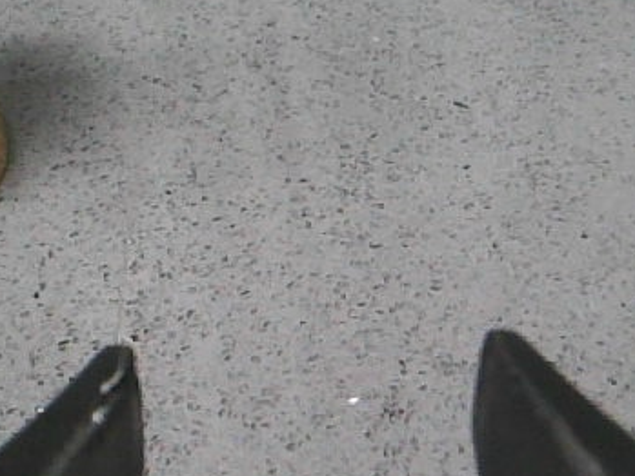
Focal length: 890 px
Q1. Give the depth of the point at (x=426, y=35) relative to the camera. (in inches)
A1. It's roughly 14.6 inches from the lens.

Q2. camera to the point at (x=239, y=37) distance pls
(in inches)
A2. It's about 14.7 inches away.

Q3. Give the depth of the point at (x=457, y=22) relative to the camera. (in inches)
A3. Estimated at 14.8 inches.

Q4. The point at (x=503, y=364) vs the point at (x=532, y=117), which is nearer the lens?
A4. The point at (x=503, y=364) is closer.

Q5. How far back from the lens is the point at (x=397, y=228)? (in inches)
A5. 12.0 inches, roughly.

Q6. what is distance of the point at (x=623, y=26) to the camera
(in inches)
A6. Roughly 14.6 inches from the viewpoint.

